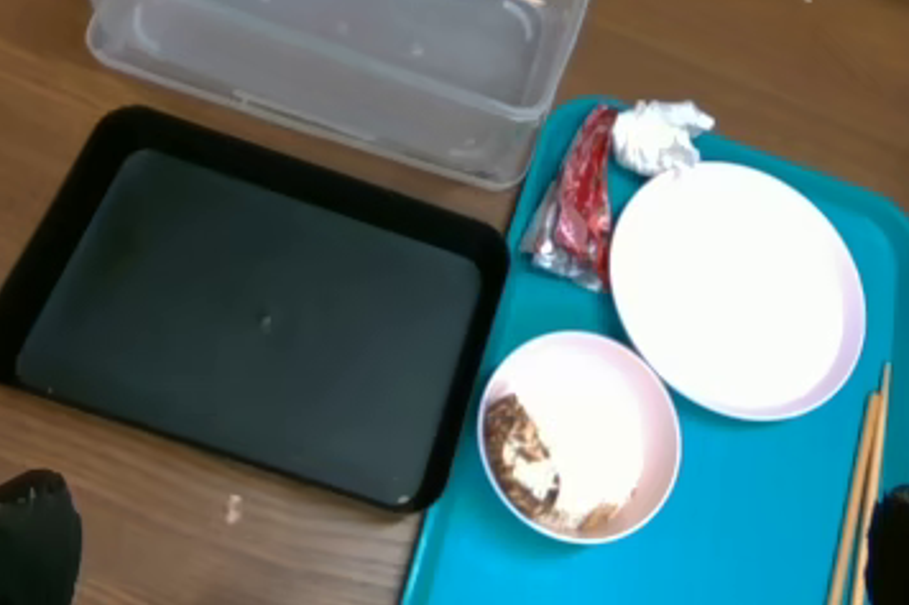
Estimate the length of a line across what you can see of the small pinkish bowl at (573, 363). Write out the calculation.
Actual size ≈ 12.0 cm
Edge pixels: (579, 333), (579, 542)
Size in the image = 542 − 333 = 209 px
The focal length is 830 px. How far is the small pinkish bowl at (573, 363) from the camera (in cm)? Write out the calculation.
Distance from the camera = focal length × actual size / size in the image = 830 × 12.0 / 209 = 47.7 cm
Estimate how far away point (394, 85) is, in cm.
49.9
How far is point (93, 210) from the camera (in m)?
0.520
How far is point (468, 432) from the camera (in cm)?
50.6
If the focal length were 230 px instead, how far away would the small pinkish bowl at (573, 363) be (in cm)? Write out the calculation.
Distance from the camera = focal length × actual size / size in the image = 230 × 12.0 / 209 = 13.2 cm
